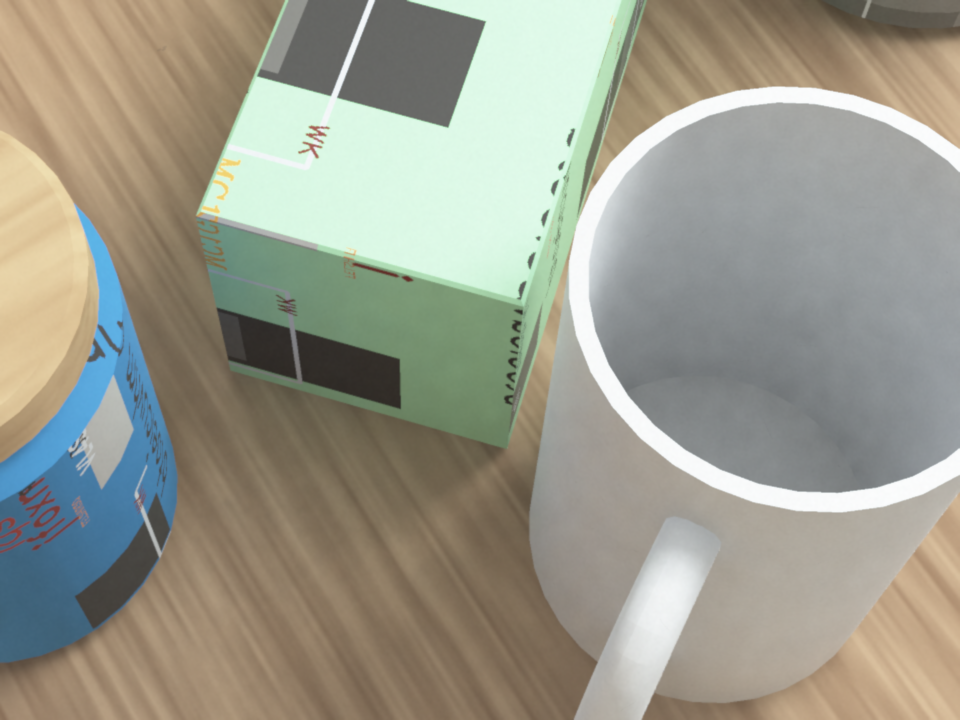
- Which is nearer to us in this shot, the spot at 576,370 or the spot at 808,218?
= spot at 576,370
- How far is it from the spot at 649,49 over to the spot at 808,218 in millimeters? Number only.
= 121
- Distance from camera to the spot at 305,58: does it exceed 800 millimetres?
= nope
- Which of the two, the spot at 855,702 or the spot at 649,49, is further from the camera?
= spot at 649,49
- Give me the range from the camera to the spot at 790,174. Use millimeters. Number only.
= 326
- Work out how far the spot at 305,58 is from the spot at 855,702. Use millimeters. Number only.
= 173
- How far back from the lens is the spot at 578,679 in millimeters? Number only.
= 379
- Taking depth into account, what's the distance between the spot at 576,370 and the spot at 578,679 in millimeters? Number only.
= 108
